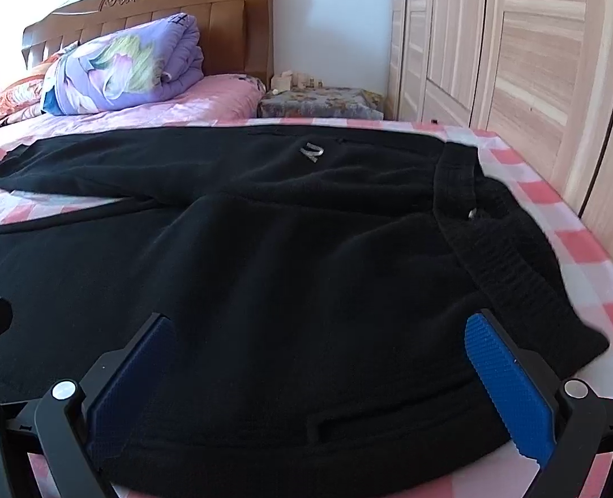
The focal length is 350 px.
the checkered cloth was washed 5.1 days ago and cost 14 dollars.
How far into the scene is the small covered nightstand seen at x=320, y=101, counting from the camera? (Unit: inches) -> Approx. 57.7 inches.
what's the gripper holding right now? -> it doesn't look like it's holding anything, its jaws are open.
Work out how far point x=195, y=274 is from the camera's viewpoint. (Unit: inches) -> Approx. 9.6 inches.
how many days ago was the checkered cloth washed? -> it was washed 5.1 days ago.
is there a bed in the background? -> yes, there's a bed at the back of the room.
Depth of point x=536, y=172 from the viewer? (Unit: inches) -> Approx. 16.6 inches.
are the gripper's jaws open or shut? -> wide open
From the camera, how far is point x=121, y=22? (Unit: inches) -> Approx. 55.8 inches.
